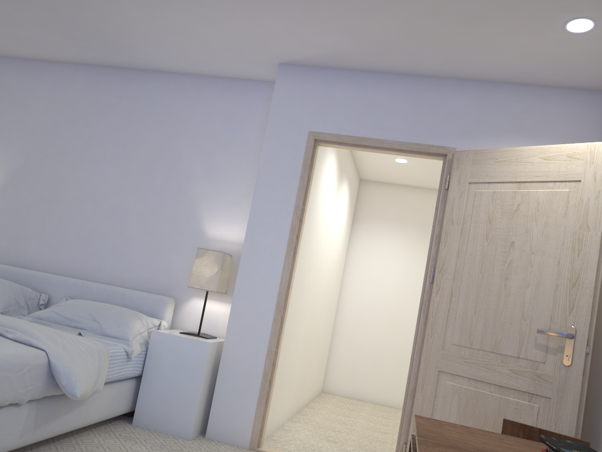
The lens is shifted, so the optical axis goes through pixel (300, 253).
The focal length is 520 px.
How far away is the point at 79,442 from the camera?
2.77 metres

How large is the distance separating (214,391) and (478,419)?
1674 mm

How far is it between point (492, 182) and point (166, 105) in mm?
2462

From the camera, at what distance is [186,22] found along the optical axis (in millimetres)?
3202

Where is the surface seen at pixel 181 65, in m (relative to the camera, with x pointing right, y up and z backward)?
(-0.89, 1.39, -3.85)

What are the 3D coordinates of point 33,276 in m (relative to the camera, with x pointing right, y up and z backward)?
(-1.96, -0.16, -3.82)

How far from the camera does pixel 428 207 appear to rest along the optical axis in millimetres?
5961

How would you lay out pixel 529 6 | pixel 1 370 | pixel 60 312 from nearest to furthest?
pixel 1 370 → pixel 529 6 → pixel 60 312

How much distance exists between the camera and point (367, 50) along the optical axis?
3.13 meters

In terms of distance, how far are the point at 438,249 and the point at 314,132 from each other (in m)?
1.10

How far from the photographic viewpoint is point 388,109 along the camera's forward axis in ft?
10.9

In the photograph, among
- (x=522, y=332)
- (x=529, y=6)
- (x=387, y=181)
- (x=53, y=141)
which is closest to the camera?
(x=529, y=6)

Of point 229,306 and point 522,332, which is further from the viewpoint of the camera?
point 229,306

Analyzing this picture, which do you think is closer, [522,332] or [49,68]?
[522,332]

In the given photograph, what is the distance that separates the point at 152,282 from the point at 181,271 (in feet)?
0.79

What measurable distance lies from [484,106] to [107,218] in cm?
278

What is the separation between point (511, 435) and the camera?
88.9 inches

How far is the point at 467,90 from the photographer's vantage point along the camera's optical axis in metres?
3.24

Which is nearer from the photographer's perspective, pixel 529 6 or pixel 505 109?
pixel 529 6

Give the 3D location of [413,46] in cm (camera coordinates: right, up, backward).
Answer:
(65, 119, -299)

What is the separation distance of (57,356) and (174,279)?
4.57 ft

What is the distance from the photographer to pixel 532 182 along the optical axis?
282 cm

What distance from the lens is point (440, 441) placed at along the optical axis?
162 centimetres
